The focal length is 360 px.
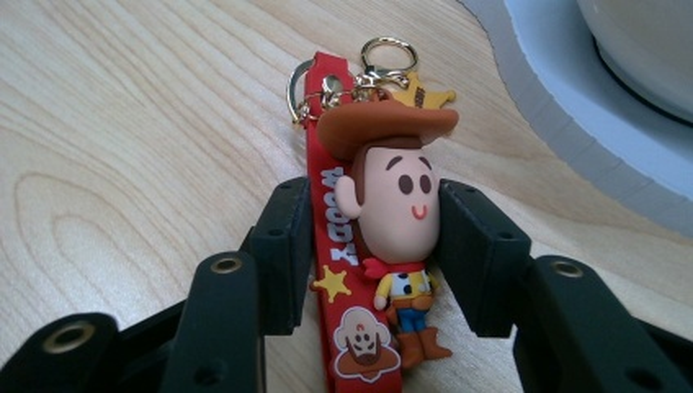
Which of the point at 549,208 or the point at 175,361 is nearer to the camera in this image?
the point at 175,361

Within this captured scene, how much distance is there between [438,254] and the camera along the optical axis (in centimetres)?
9.2

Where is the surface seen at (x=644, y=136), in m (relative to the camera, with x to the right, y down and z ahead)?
(0.100, -0.020, 0.117)

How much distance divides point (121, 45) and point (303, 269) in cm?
12.9

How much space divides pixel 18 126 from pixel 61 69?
28 millimetres

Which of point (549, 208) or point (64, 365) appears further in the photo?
point (549, 208)

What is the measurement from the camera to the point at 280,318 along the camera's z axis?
7.4 centimetres

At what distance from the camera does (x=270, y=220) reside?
76mm

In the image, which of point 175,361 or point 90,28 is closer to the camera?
point 175,361

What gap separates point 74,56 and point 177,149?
65 mm

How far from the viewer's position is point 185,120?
0.128 metres

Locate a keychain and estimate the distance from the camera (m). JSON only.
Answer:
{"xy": [384, 238], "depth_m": 0.082}

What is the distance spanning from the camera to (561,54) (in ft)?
0.436

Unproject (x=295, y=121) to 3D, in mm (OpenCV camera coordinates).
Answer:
(-18, -26, 126)

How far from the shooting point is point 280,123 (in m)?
0.129

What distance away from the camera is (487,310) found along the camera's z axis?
0.244 ft

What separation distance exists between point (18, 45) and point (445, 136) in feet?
0.560

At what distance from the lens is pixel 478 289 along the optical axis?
74 millimetres
